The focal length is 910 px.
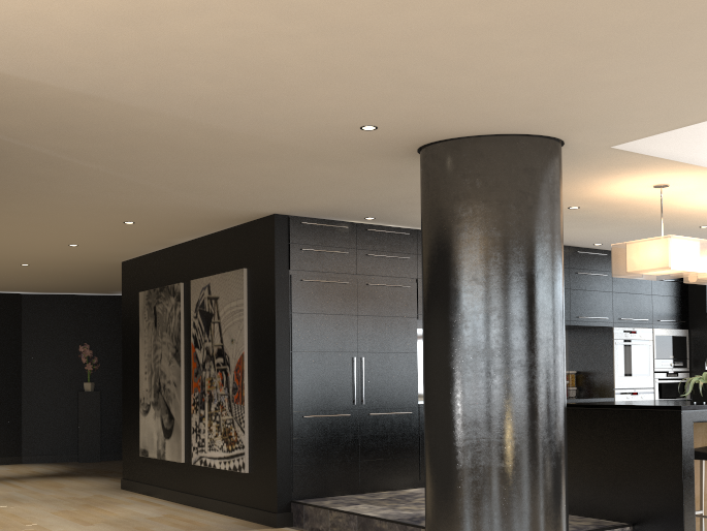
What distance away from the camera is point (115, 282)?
43.9 ft

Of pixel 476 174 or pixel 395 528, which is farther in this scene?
pixel 395 528

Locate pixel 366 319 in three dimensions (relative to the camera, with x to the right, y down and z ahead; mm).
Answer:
(125, 507, 8468)

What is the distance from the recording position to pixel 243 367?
27.3 feet

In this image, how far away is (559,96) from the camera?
4860 millimetres

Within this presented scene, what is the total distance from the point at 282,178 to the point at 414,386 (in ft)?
9.51

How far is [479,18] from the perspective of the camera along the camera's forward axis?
12.5ft

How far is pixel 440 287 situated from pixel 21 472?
375 inches

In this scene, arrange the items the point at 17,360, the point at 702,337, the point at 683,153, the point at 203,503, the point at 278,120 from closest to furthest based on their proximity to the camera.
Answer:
the point at 278,120, the point at 683,153, the point at 203,503, the point at 702,337, the point at 17,360

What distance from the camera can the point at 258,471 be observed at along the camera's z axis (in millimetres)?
8037

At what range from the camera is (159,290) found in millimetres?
10008

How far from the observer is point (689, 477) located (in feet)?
19.8

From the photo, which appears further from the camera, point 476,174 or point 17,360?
point 17,360

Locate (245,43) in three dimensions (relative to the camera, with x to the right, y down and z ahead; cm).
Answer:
(-47, -96, 409)

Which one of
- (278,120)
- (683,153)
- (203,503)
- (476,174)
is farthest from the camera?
(203,503)

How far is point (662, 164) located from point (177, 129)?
3317 mm

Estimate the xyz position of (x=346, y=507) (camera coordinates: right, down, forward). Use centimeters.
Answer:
(-6, 199, 734)

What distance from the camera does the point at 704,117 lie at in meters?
5.26

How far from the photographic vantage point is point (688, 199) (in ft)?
25.1

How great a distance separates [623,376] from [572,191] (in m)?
3.95

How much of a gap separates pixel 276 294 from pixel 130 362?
3486 millimetres

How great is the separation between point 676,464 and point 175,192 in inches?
165

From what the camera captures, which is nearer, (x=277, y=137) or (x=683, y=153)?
(x=277, y=137)
